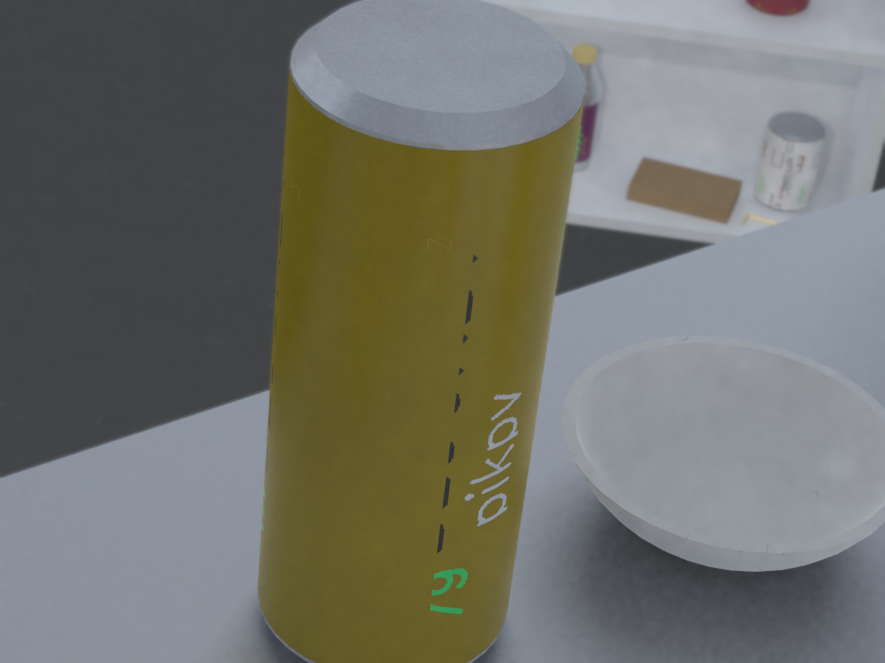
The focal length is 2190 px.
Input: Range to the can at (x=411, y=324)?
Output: 392 mm.
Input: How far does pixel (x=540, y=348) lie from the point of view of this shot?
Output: 414 mm.
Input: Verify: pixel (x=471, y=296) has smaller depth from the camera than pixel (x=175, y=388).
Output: Yes.
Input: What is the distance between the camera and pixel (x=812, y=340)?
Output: 566 mm.
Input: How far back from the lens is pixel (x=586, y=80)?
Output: 2769 mm.
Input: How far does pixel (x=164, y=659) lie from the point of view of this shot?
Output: 448 mm.
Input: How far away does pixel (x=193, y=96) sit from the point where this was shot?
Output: 2939 mm.
